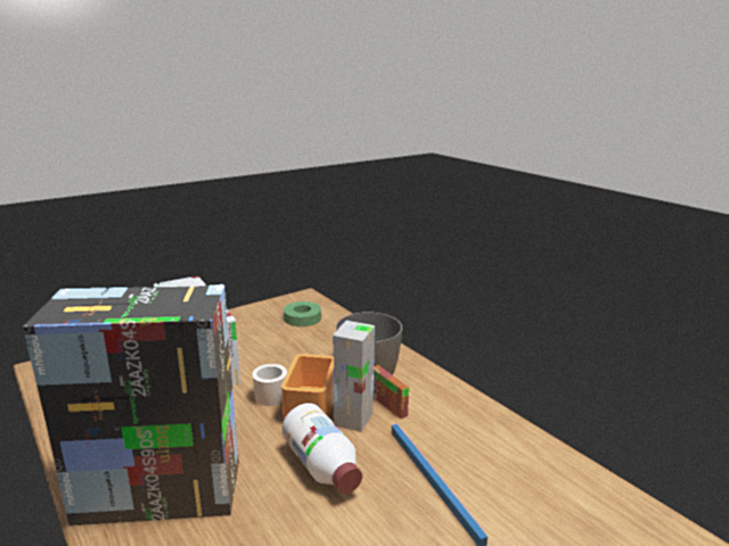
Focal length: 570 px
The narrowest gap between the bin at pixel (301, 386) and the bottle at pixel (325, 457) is 1.5cm.
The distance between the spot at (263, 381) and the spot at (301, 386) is 6.9cm.
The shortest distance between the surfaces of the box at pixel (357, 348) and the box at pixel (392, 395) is 2.3cm.
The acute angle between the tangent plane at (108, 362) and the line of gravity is 0 degrees.
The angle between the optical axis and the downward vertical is 69 degrees.
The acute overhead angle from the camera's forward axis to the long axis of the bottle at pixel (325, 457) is 32 degrees.
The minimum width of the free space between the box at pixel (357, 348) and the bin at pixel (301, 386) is 1.0cm.
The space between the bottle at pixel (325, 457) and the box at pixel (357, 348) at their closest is 2.3cm.
